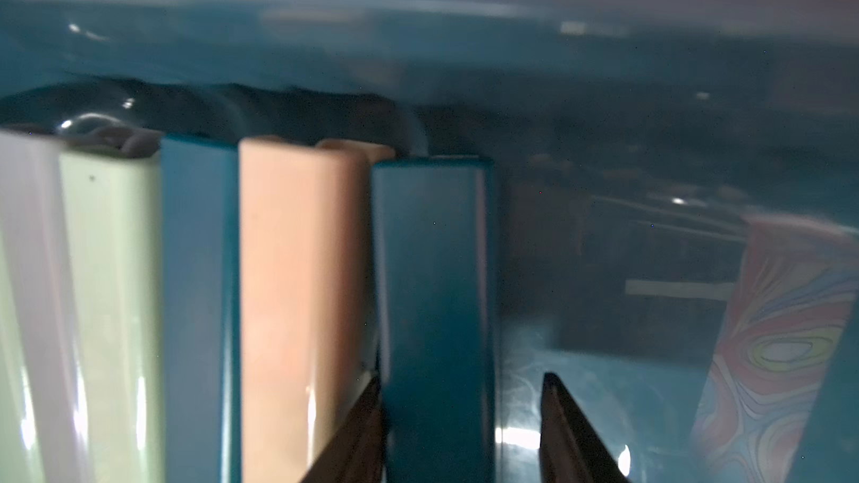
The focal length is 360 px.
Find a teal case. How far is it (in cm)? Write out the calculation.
Location: (435, 302)
Endpoints: (378, 332), (494, 332)
Span in pixels = 494 − 378 = 116 px
Actual span ≈ 2.9 cm
Depth = focal length × actual span / span in pixels = 360 × 2.9 / 116 = 9.0 cm
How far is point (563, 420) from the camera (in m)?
0.076
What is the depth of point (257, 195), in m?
0.085
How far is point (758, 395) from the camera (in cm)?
10.0
